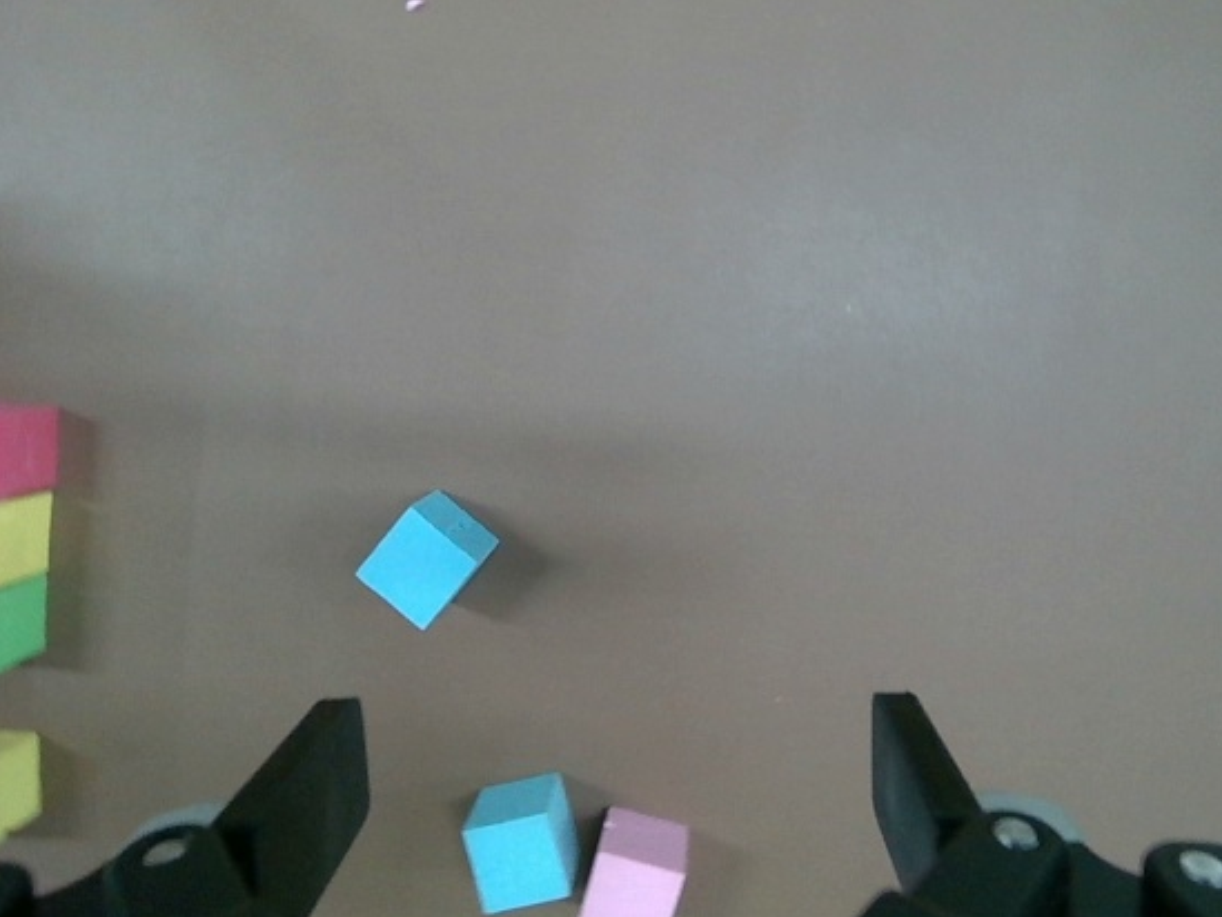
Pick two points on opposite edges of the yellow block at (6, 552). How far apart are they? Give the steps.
Real size ~ 5.8 cm
Edge pixels: (6, 501), (6, 584)
Size in pixels = 584 - 501 = 83 px
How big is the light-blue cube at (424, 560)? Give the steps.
Real size ~ 7.5 cm
Edge pixels: (390, 602), (464, 513)
Size in pixels = sqrt((464 - 390)**2 + (602 - 513)**2) = 116 px
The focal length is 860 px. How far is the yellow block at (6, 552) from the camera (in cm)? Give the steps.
Depth = focal length * real size / size in pixels = 860 * 5.8 / 83 = 60.1 cm
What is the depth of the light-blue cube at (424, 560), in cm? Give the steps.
Depth = focal length * real size / size in pixels = 860 * 7.5 / 116 = 55.6 cm
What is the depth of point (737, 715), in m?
0.619
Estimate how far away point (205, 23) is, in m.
0.603
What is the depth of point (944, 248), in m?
0.590
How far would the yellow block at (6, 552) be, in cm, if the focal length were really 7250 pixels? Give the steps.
Depth = focal length * real size / size in pixels = 7250 * 5.8 / 83 = 506.6 cm
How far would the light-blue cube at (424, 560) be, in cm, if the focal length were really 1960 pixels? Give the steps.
Depth = focal length * real size / size in pixels = 1960 * 7.5 / 116 = 126.7 cm
